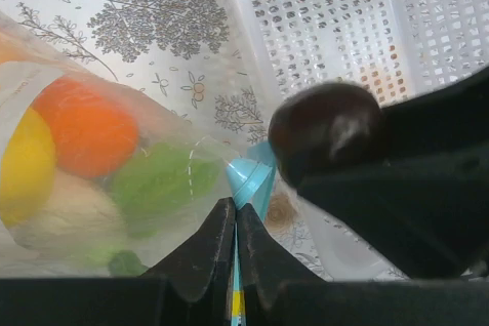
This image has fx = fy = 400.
If you scanned the image starting at its left edge, which would you reach last, the dark brown ball at column 327, row 128 or the orange ball at column 95, row 133?
The dark brown ball.
In the camera's view, which way would the dark brown ball at column 327, row 128 need to slide to line up with the orange ball at column 95, row 133: right or left?
Left.
If I flick the yellow toy fruit at column 27, row 173 sideways toward whichever left-or-right border of the image is closest, does it go left or right?
Left.
